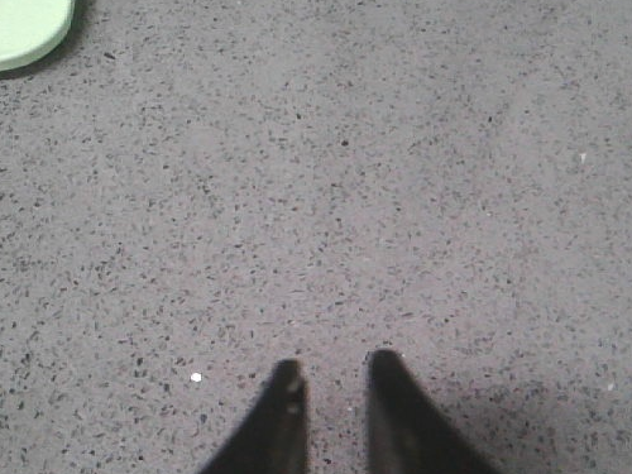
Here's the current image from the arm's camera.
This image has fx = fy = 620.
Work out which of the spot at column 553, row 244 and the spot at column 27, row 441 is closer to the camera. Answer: the spot at column 27, row 441
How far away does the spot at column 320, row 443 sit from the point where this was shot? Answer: 22.6 cm
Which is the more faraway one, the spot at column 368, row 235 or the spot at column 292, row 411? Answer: the spot at column 368, row 235
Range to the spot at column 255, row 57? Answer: 31.3 cm
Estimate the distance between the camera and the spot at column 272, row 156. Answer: 28.4 cm
